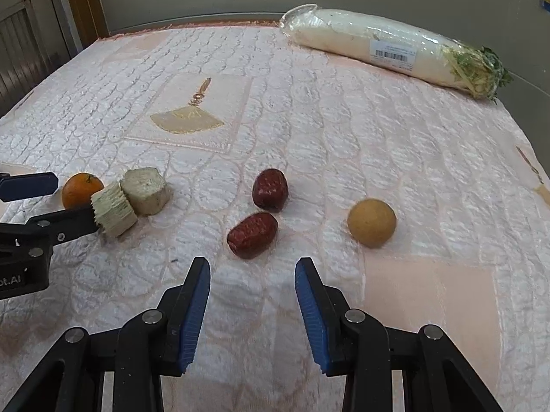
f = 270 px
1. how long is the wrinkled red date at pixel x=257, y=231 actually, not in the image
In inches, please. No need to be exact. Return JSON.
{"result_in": 1}
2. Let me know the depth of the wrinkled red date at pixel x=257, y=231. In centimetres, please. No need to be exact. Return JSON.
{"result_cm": 14}
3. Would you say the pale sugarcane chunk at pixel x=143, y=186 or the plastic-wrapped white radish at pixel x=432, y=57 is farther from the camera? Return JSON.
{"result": "plastic-wrapped white radish"}
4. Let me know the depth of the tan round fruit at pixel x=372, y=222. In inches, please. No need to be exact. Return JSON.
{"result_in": 5}
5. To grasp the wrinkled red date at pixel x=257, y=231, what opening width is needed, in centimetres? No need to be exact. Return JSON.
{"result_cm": 2}
